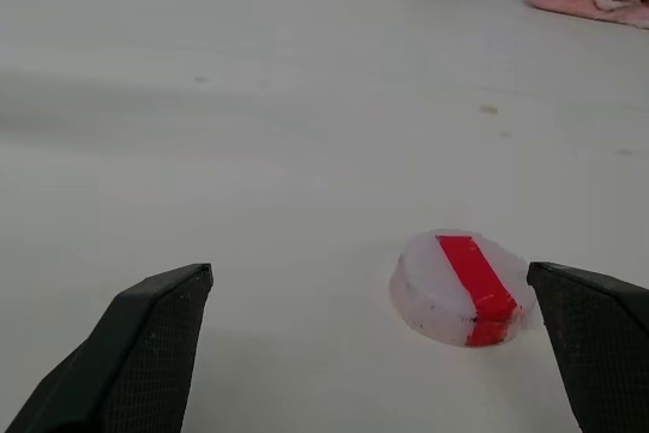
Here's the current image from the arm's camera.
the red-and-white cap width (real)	40 mm.
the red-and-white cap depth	138 mm.
